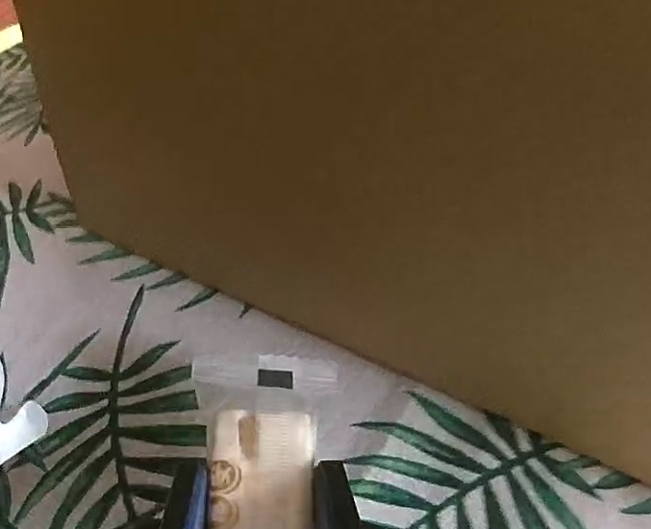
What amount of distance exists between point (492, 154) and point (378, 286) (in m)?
0.050

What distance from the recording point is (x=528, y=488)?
14.0cm

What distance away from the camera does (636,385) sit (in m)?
0.120

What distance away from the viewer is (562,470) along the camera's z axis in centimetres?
14.3

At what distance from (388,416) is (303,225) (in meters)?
0.056

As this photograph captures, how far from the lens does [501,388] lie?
14.5 centimetres

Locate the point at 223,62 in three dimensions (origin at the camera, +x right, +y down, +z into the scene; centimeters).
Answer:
(-2.1, -4.3, 11.9)

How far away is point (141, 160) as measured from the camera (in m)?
0.158

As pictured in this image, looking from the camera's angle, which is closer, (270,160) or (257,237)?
(270,160)

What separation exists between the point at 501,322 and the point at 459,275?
0.60 inches

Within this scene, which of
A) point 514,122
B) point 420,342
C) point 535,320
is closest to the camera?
point 514,122

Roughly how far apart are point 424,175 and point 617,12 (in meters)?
0.051

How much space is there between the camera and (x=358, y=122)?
114mm

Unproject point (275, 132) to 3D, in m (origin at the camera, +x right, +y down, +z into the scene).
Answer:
(-0.010, -0.029, 0.126)

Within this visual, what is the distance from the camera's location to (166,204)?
166mm

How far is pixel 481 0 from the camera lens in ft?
0.278

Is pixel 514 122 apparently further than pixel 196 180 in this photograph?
No
